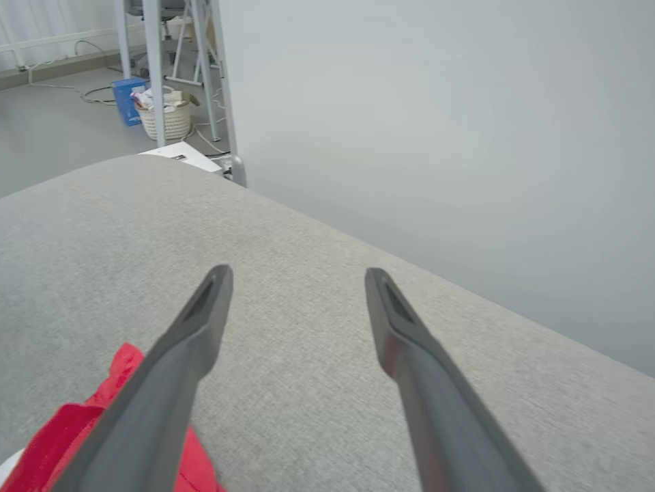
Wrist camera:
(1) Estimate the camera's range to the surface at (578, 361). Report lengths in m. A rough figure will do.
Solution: Around 0.31 m
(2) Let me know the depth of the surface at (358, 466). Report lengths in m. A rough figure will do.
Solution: Around 0.21 m
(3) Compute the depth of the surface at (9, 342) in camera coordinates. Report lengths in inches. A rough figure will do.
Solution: Around 10 in
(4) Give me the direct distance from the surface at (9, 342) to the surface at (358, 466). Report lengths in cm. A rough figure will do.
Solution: Around 30 cm
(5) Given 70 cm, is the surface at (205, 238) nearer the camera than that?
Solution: Yes
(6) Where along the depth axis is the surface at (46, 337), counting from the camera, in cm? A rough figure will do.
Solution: Around 26 cm
